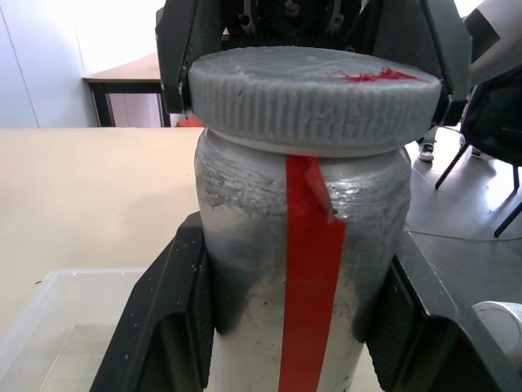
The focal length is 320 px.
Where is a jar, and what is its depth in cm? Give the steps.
Location: (302, 270)
Endpoints: (202, 220), (404, 220)
Size in the image = 404 - 202 = 202 px
True size: about 4.0 cm
Depth = focal length * true size / size in the image = 320 * 4.0 / 202 = 6.3 cm
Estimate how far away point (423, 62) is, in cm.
6.9
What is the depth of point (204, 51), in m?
0.078
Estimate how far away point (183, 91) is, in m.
0.063
